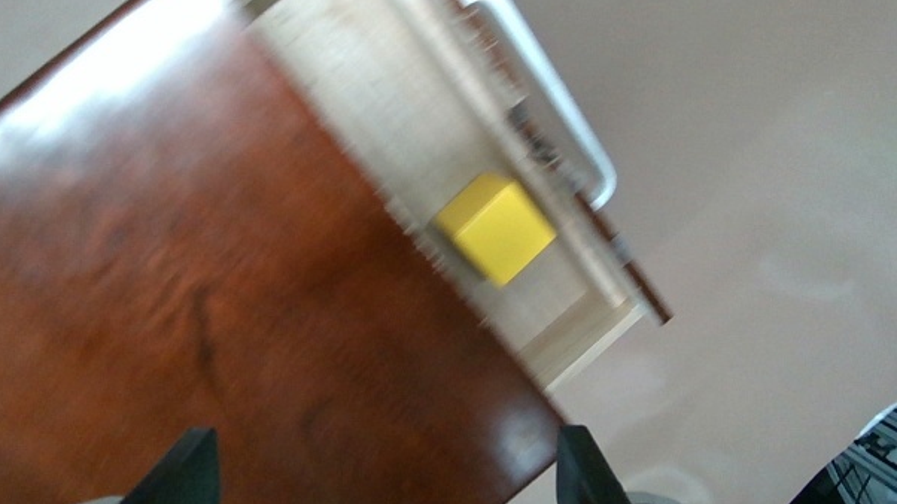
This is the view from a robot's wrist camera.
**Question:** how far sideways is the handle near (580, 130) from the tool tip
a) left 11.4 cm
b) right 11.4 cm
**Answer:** b

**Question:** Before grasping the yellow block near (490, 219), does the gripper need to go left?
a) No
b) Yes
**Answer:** a

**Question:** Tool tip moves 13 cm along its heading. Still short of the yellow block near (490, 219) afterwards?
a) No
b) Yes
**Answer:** b

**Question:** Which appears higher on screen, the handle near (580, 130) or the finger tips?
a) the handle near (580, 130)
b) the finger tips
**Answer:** a

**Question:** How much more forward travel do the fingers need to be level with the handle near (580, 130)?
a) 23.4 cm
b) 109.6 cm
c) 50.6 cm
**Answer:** a

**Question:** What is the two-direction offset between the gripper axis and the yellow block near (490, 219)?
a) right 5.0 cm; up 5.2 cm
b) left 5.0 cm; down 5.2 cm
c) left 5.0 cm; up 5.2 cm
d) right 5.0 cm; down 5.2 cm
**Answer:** a

